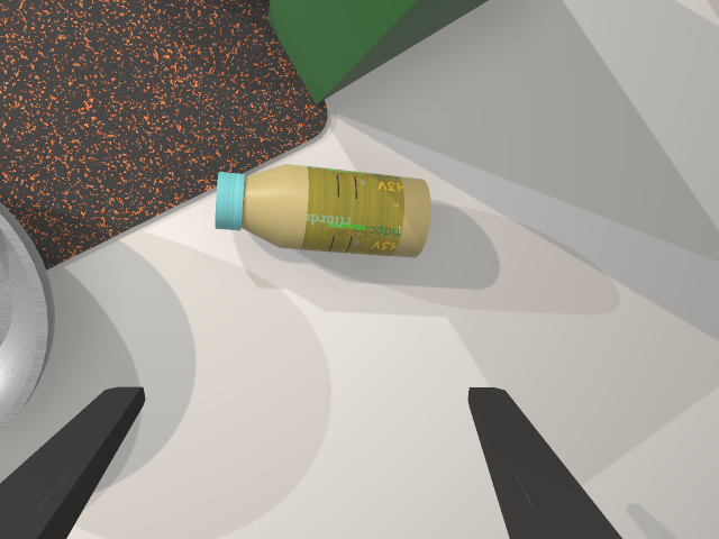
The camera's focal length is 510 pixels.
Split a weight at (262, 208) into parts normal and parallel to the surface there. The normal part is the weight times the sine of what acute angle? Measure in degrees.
66
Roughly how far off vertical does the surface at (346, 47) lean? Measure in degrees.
0
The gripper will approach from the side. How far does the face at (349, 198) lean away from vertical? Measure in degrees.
68
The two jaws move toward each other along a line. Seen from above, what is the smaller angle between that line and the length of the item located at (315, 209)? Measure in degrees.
6
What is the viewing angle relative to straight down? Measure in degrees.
16
